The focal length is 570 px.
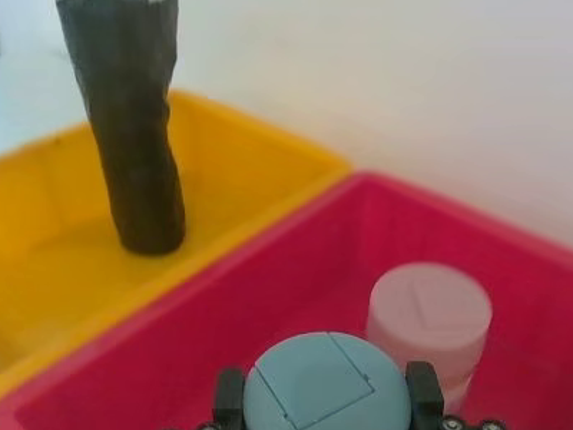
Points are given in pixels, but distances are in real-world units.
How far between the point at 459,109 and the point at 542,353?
5.69 inches

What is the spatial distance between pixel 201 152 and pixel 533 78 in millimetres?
232

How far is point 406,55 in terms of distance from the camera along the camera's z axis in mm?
340

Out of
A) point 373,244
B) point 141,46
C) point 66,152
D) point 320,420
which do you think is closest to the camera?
point 320,420

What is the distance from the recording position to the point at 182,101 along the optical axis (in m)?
0.413

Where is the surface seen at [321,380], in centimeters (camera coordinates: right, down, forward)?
(1.0, 4.8, 15.9)

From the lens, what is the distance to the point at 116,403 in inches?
9.27

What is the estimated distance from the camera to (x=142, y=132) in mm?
325

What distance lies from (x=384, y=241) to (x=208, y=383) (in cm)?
13.0

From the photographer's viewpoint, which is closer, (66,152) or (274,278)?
(274,278)

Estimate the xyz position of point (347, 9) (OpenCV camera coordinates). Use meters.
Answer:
(0.037, -0.125, 0.354)

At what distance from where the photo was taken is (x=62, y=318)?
0.326 metres

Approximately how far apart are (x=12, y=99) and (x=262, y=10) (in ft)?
0.911

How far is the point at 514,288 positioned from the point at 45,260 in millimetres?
282

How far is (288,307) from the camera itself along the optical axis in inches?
11.95

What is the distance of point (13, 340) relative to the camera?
1.046 ft

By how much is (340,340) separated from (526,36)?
0.202m

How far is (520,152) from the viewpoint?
315 millimetres

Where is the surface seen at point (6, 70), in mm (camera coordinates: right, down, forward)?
(-285, -146, 588)

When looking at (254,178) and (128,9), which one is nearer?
(128,9)

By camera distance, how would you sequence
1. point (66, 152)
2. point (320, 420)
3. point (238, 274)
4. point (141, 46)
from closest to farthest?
point (320, 420) < point (238, 274) < point (141, 46) < point (66, 152)

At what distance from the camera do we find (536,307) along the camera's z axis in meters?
0.271
